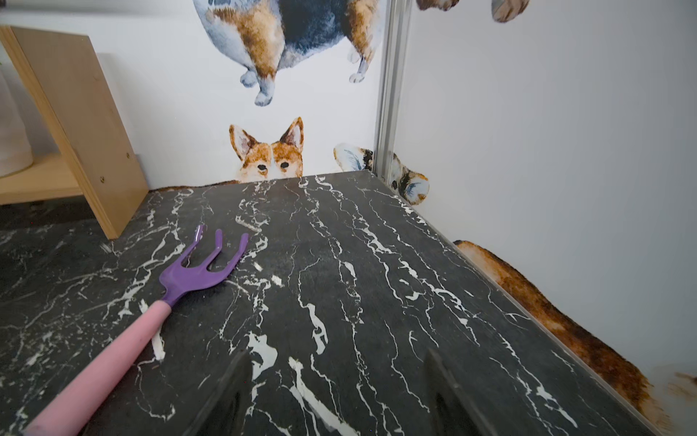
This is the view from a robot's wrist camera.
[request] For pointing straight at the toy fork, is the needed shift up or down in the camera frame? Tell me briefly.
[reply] Down in the wrist-cam view.
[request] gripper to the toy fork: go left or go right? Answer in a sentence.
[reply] I'm going with left.
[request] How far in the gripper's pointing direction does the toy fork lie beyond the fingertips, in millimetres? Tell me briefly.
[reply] 24mm in the pointing direction.
